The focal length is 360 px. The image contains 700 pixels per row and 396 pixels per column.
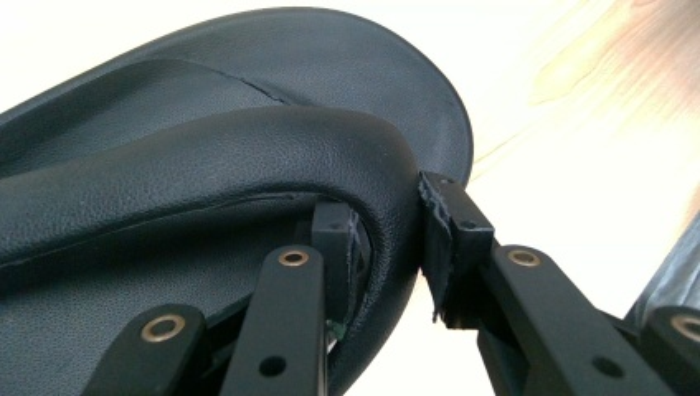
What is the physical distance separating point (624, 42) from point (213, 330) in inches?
11.79

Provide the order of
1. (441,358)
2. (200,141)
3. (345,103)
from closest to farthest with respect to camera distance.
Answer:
(200,141), (345,103), (441,358)

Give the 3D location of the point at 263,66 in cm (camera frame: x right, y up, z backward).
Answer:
(-3.3, 4.9, -13.4)

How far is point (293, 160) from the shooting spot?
0.081m

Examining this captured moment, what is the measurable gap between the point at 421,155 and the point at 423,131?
0.033 ft

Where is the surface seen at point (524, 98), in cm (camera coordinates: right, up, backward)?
(10.1, 5.8, -20.7)

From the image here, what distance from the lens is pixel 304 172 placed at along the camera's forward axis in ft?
0.267

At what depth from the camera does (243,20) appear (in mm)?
130

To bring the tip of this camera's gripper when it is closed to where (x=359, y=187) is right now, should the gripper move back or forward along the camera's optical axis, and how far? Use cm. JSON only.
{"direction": "back", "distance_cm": 2.6}

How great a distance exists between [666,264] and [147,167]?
28.2 centimetres

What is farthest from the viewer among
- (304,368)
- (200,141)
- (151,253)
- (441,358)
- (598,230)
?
(598,230)

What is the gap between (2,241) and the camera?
2.78 inches

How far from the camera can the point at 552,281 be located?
2.60 inches

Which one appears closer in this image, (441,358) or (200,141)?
(200,141)

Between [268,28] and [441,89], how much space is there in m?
0.070

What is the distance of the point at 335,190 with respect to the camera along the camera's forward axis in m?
0.084

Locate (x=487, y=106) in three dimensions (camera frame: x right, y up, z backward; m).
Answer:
(0.077, 0.051, -0.199)

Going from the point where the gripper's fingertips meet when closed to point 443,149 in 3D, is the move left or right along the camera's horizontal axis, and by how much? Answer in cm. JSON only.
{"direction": "right", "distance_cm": 2.7}

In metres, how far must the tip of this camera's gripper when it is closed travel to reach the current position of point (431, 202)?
0.022

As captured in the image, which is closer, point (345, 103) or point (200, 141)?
point (200, 141)

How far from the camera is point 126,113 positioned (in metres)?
0.128

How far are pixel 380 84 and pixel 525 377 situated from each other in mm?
110

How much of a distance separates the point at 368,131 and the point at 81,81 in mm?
104

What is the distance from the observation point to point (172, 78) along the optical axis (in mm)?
130

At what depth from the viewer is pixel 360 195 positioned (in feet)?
0.283

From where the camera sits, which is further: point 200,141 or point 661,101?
point 661,101

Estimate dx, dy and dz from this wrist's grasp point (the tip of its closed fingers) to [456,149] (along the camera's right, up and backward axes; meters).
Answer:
(0.032, 0.021, -0.031)
